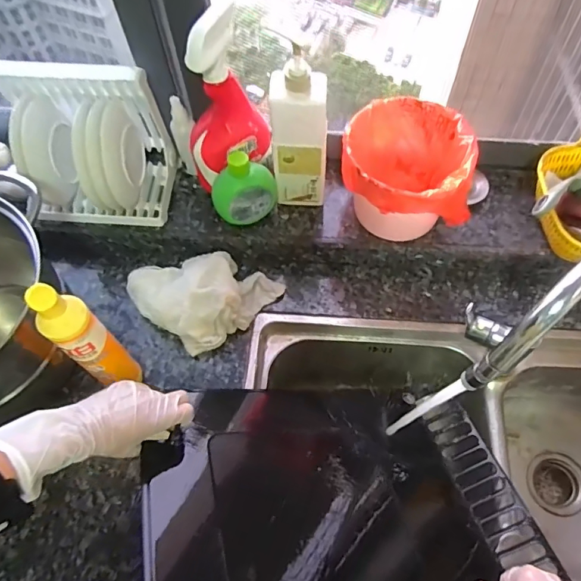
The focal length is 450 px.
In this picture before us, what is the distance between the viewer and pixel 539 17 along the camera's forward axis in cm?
129.4

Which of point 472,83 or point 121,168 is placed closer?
point 121,168

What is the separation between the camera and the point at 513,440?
755mm

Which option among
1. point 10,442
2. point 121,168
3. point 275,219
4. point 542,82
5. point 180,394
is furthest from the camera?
point 542,82

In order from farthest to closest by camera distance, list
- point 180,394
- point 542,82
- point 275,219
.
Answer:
point 542,82, point 275,219, point 180,394

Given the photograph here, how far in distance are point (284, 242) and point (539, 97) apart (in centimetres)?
102.5

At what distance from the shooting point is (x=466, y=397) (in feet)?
2.274

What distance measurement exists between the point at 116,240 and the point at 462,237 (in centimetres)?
56.6

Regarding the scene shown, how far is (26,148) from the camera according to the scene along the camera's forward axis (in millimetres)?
677

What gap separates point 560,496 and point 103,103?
0.959m

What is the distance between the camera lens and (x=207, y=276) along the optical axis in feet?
2.280

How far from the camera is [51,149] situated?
0.699 meters

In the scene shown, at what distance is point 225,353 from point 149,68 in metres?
0.421

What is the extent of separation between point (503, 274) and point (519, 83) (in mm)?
957

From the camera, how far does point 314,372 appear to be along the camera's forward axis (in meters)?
0.789

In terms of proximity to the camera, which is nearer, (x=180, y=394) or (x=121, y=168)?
(x=180, y=394)

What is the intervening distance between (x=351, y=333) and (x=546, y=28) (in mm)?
1155

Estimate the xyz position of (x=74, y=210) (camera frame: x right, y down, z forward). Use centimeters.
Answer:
(-33.9, -11.9, 77.6)

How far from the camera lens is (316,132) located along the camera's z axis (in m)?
0.653

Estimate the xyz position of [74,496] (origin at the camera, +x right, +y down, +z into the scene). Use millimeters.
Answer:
(-286, 279, 600)

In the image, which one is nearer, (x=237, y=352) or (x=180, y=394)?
(x=180, y=394)

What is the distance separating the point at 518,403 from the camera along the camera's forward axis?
75.8 centimetres

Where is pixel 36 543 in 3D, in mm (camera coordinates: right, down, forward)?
(-324, 328, 572)
